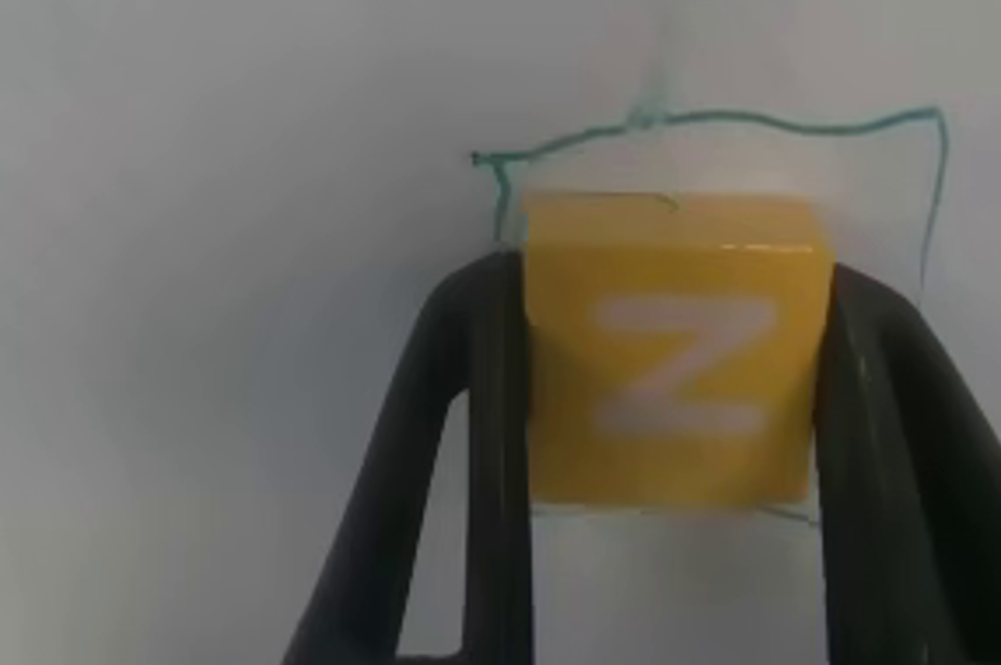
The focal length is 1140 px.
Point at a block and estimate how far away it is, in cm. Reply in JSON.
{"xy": [673, 281], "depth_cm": 11.2}
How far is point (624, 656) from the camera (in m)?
0.149
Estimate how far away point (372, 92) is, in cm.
11.6
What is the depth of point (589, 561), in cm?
14.3
